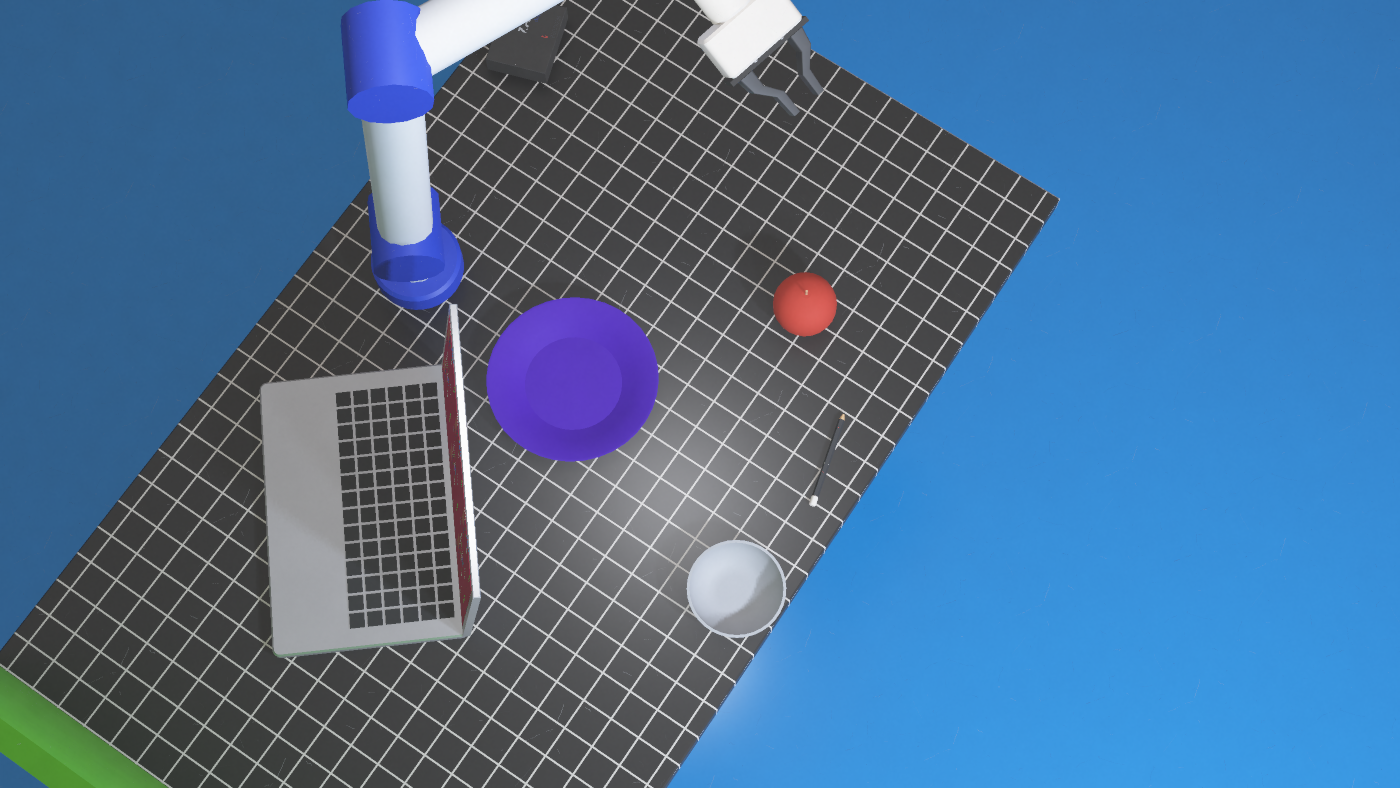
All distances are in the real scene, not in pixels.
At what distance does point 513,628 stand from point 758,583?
0.27m

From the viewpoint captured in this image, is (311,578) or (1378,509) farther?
(1378,509)

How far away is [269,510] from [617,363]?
409 millimetres

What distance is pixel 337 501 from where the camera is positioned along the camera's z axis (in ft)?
7.15

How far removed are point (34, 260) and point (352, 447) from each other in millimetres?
1035

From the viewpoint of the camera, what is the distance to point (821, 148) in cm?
231.4

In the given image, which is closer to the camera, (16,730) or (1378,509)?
(16,730)

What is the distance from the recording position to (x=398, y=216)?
2.05 meters

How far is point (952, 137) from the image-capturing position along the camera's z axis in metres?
2.32

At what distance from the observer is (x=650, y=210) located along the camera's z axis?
7.520 feet

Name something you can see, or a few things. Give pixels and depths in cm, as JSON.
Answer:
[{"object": "bowl", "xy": [736, 588], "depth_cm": 215.8}, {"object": "plate", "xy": [572, 379], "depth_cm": 222.8}]

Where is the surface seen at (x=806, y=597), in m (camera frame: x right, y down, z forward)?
(0.150, 0.286, 2.839)

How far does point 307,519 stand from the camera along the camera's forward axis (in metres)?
2.17

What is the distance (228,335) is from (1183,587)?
1.42m

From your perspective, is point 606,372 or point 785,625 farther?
point 785,625

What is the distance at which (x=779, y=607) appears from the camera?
6.961 feet

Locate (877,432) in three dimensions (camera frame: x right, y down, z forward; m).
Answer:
(0.195, 0.042, 2.213)

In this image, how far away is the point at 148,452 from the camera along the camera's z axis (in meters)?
2.90
